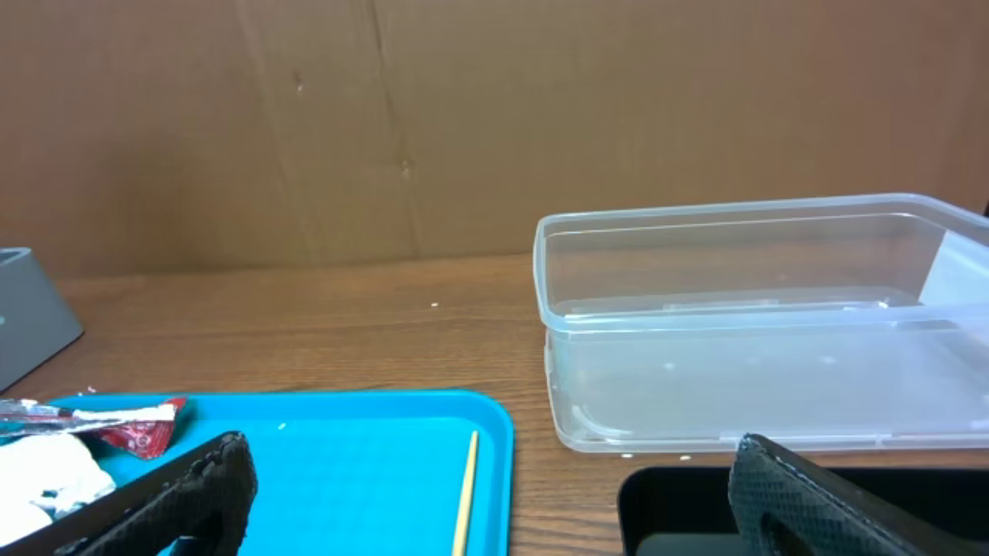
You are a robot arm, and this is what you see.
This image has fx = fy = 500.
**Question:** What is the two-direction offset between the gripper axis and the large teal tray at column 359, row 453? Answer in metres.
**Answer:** left: 0.094 m and down: 0.189 m

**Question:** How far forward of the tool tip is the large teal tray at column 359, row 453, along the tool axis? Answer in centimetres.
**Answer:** roughly 19.7 cm

